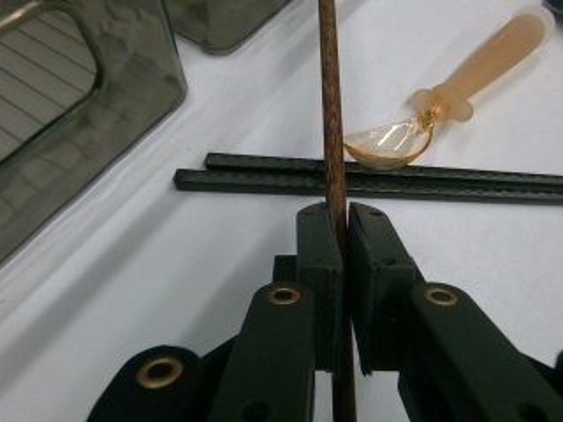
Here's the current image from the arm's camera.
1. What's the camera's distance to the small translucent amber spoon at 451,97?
Roughly 0.15 meters
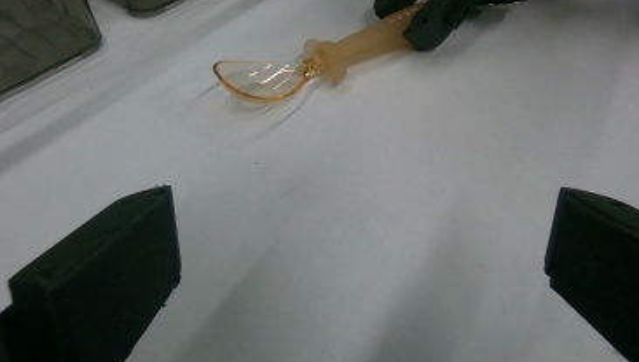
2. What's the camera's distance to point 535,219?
Roughly 0.15 meters
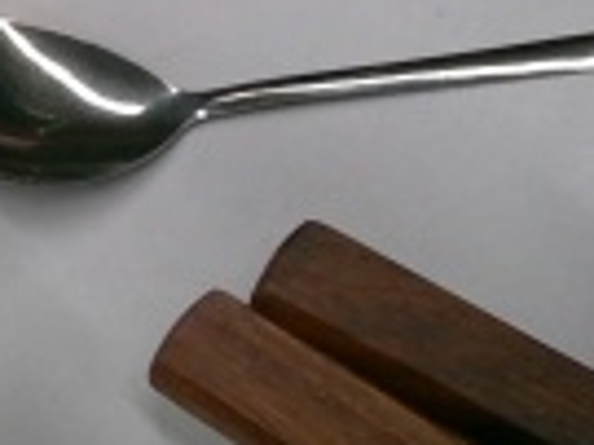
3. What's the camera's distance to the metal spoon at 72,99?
Roughly 0.15 meters
